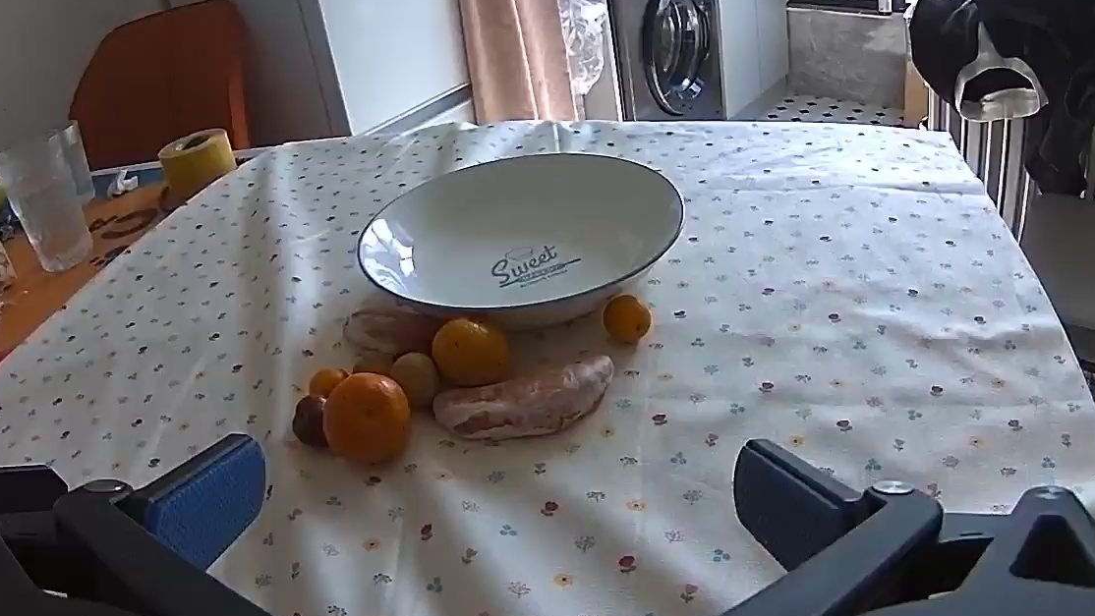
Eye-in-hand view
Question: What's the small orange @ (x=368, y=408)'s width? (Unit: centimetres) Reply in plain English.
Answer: Looks like 4.1 cm.

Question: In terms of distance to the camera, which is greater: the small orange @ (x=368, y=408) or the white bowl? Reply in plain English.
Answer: The white bowl is further.

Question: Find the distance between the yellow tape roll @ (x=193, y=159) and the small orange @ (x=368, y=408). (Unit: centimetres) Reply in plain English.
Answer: Around 49.3 cm, point to point.

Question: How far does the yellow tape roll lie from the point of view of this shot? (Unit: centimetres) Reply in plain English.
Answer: Somewhere near 71.4 cm.

